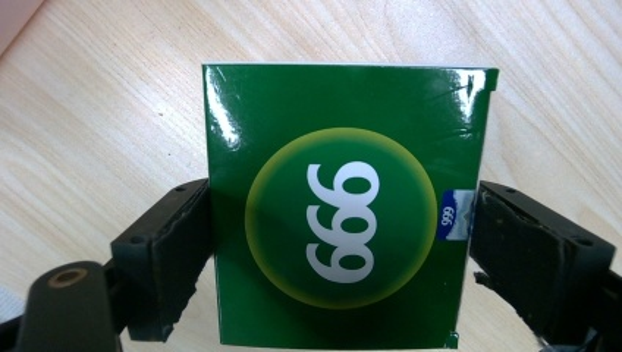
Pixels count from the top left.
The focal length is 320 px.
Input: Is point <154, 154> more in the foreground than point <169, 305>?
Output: No
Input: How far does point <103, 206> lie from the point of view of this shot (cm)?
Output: 16.8cm
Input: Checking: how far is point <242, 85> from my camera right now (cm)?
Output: 8.0cm
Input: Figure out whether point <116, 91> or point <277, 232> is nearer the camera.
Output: Point <277, 232>
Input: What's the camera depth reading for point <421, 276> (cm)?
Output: 9.1cm
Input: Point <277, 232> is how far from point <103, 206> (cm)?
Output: 12.8cm
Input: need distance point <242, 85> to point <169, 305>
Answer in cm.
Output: 5.4cm
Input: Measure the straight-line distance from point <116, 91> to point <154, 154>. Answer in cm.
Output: 3.5cm
